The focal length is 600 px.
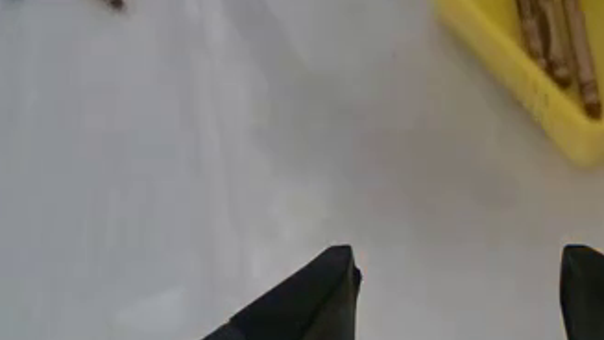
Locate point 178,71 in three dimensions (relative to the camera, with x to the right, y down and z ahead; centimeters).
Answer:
(-6.7, -5.5, 34.9)

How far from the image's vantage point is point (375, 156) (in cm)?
28.3

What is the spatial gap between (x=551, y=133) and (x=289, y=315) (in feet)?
0.677

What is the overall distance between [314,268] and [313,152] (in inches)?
7.80

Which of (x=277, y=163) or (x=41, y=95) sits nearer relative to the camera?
(x=277, y=163)

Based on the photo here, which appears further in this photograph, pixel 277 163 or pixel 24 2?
pixel 24 2

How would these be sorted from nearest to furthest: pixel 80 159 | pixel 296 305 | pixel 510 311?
pixel 296 305
pixel 510 311
pixel 80 159

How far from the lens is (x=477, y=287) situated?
23.5 cm

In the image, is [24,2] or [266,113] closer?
[266,113]

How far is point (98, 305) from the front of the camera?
0.928 ft

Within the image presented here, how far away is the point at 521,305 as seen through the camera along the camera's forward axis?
0.740ft

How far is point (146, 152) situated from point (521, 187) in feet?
0.619

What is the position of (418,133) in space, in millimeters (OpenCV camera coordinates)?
(56, -17, 282)

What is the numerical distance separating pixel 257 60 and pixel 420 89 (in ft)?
0.310

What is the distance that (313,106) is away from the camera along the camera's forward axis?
309mm

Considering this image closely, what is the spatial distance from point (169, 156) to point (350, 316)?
23.5cm

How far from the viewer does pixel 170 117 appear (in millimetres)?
332

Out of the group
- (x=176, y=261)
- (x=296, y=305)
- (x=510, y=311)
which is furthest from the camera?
(x=176, y=261)

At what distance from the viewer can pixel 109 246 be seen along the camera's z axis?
29.8cm

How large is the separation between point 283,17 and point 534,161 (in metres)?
0.169

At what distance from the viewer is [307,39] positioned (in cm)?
33.6

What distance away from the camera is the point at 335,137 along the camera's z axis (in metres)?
0.295

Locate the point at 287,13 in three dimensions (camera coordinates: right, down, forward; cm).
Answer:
(-0.7, -9.0, 35.1)
